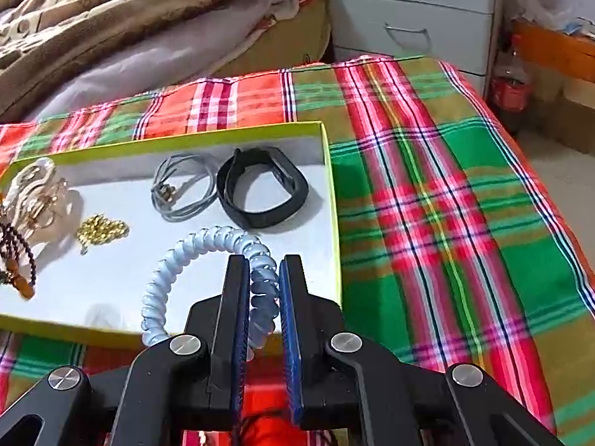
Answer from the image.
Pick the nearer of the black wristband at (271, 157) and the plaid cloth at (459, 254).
the plaid cloth
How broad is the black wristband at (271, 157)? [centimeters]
5.5cm
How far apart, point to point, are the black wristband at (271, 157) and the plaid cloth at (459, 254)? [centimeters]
13.8cm
